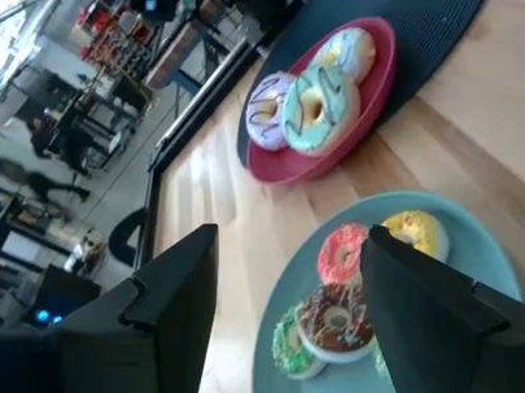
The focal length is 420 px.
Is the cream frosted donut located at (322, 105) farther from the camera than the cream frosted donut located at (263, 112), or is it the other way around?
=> cream frosted donut located at (263, 112)
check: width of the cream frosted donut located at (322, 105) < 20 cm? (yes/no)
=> yes
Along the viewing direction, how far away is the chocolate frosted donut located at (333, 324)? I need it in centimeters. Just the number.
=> 24.9
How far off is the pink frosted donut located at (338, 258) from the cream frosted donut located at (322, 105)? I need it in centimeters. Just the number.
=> 14.9
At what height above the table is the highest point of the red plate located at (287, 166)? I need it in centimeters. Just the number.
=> 2.8
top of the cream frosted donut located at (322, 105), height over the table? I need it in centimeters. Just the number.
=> 5.5
